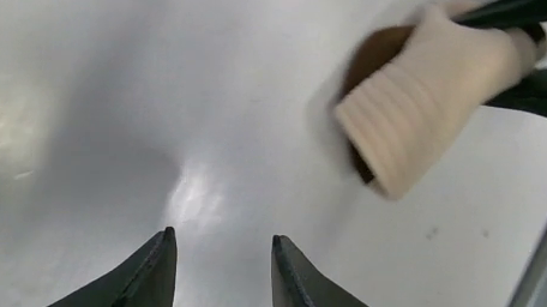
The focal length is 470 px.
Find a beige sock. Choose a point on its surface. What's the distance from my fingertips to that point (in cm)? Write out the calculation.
Where the fingertips would meet: pixel (223, 243), depth: about 14.9 cm
Beige sock: pixel (404, 115), depth: about 19.7 cm
Forward = object depth - fingertip depth = 19.7 - 14.9 = 4.8 cm
Right of the fingertips: about 7.5 cm
Down from the fingertips: about -4.8 cm
Total distance = sqrt(forward^2 + right^2 + down^2) = sqrt(4.8^2 + 7.5^2 + (-4.8)^2) = 10.1 cm
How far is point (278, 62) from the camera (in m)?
0.22
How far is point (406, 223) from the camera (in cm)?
26.0
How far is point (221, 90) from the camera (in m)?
0.21
